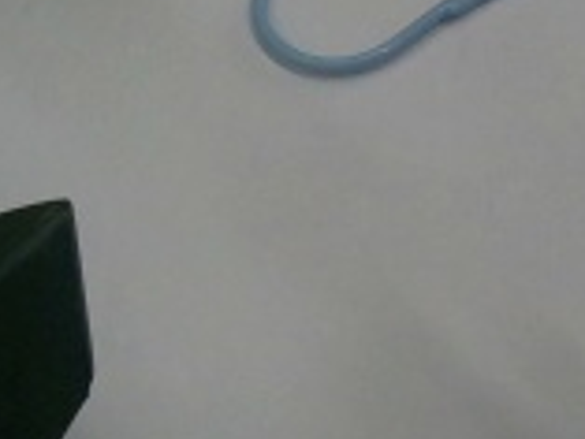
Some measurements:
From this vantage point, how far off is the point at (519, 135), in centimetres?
19.9 centimetres from the camera.
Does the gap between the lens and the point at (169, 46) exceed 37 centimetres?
no
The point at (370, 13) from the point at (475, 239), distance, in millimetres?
Best guess: 74 millimetres.
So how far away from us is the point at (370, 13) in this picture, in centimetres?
Roughly 22.3 centimetres from the viewpoint.
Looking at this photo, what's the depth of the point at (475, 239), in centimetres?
Maybe 19.0 centimetres.
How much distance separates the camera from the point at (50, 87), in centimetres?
Its depth is about 22.9 centimetres.
